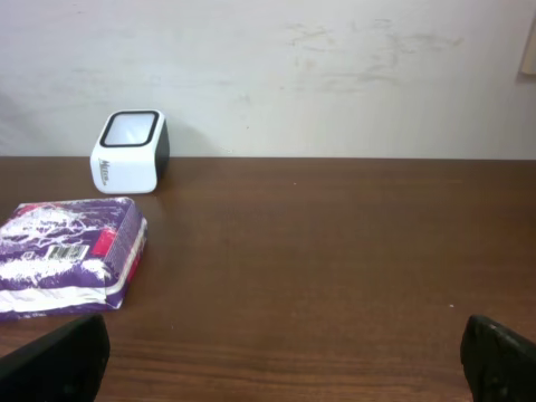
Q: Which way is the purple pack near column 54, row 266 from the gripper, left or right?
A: left
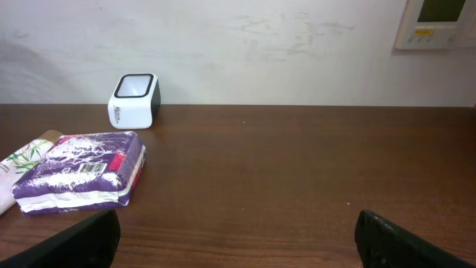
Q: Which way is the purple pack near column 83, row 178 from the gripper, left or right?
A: left
